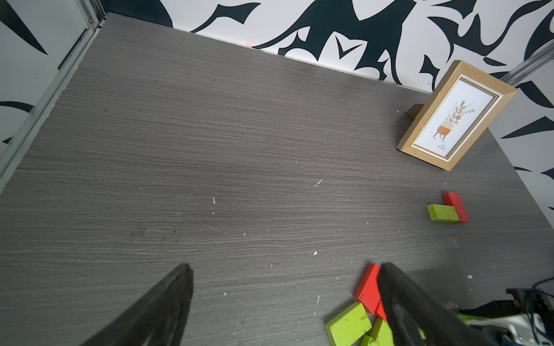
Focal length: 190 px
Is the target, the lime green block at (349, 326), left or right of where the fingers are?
right
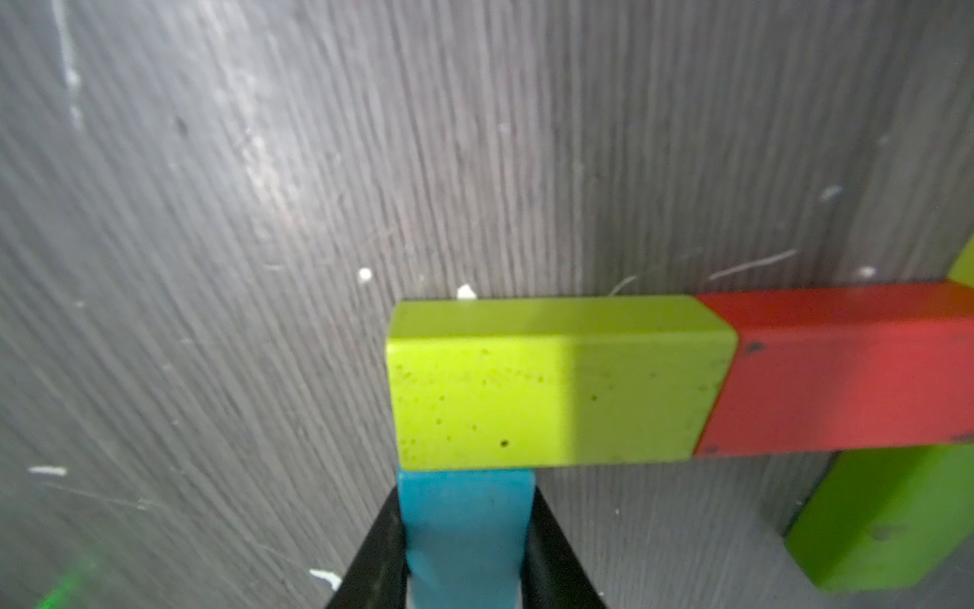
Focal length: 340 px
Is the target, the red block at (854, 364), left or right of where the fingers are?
right
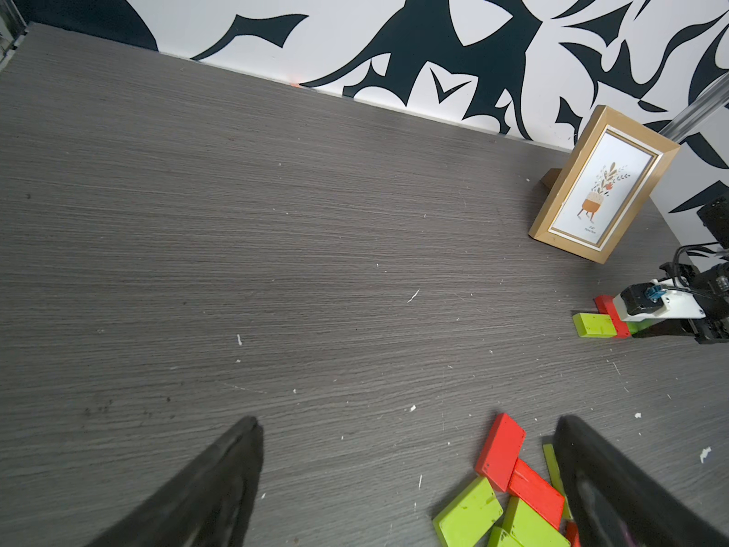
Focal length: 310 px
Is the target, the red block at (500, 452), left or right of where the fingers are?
right
